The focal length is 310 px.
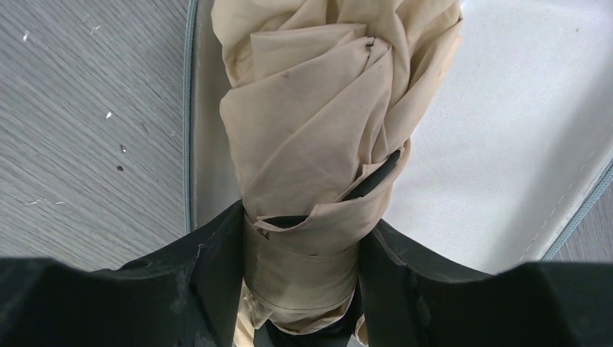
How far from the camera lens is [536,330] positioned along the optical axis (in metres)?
0.04

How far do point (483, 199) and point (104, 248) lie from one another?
0.712ft

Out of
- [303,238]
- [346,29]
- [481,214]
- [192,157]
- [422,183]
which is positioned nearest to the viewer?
[346,29]

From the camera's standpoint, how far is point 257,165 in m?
0.10

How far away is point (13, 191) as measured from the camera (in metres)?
0.13

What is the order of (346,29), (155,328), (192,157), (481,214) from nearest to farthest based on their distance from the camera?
(155,328) → (346,29) → (192,157) → (481,214)

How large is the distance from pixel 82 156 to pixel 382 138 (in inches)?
4.89

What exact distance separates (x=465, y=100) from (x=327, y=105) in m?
0.10

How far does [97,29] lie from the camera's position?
11.2 cm

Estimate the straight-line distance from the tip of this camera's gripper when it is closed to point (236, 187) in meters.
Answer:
0.03

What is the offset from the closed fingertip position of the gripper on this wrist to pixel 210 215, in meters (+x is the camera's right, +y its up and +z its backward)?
(-0.047, -0.004, -0.009)

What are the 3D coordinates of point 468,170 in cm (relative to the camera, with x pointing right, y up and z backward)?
(9.3, 0.2, -18.0)

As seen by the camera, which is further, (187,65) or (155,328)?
(187,65)

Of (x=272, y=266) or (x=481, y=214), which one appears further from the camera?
(x=481, y=214)

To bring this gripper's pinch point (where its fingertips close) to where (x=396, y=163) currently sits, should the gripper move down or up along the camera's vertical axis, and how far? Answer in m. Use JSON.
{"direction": "up", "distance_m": 0.021}

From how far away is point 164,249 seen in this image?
8.9 cm

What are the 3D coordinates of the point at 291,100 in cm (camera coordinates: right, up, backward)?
(-0.5, 2.1, -8.9)

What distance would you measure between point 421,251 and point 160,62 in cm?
11.6

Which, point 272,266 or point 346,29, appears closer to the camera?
point 346,29

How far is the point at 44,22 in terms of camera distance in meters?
0.11

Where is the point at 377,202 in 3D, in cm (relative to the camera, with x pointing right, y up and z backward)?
(2.3, -0.9, -10.6)

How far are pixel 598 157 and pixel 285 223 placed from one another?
0.22 m

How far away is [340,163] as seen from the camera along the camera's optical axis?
9.4cm

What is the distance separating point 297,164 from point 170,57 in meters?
0.07

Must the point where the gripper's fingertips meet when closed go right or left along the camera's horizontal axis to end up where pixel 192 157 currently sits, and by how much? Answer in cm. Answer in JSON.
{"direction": "left", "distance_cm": 5.0}

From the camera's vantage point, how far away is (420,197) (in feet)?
0.60

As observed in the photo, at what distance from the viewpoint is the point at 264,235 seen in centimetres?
11.0
